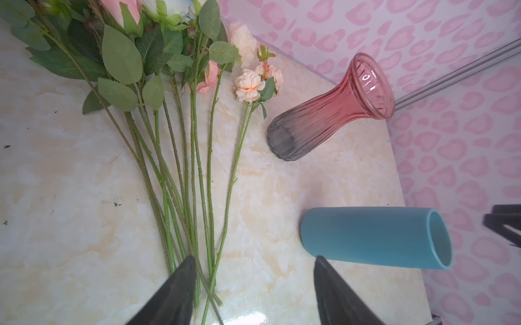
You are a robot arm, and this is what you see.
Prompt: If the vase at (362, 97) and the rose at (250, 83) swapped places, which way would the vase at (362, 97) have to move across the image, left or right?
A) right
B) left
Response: B

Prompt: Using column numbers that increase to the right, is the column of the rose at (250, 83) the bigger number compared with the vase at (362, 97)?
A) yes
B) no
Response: B

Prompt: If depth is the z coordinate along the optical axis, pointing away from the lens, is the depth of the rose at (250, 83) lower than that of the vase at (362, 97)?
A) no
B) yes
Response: A

